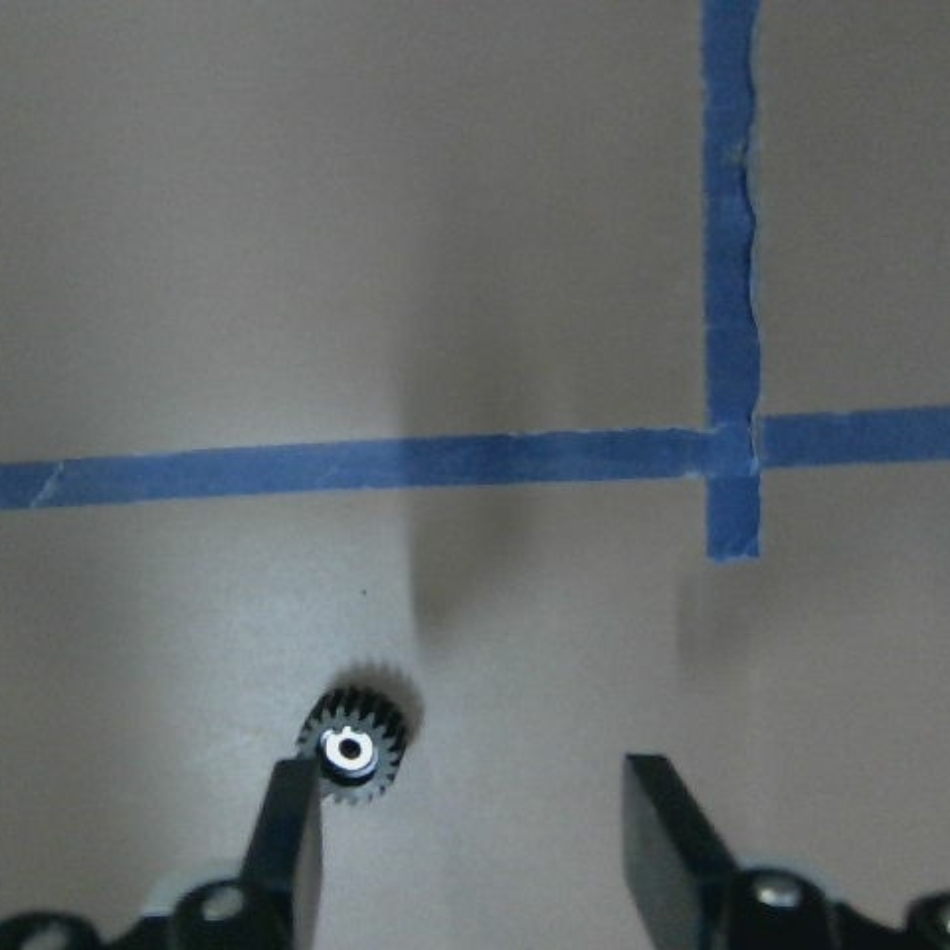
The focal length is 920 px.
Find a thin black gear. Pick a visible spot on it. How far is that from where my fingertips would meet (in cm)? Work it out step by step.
Where the fingertips would meet: at (469, 806), depth ~ 16.0 cm
Thin black gear: at (365, 711), depth ~ 19.1 cm
Forward = object depth - fingertip depth = 19.1 - 16.0 = 3.1 cm
Right of the fingertips ~ -1.9 cm
Down from the fingertips ~ -0.8 cm
Straight-line distance = sqrt(forward**2 + right**2 + down**2) = sqrt(3.1**2 + (-1.9)**2 + (-0.8)**2) = 3.7 cm
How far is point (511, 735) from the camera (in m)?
0.19
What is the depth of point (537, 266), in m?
0.17
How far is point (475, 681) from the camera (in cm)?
19.0
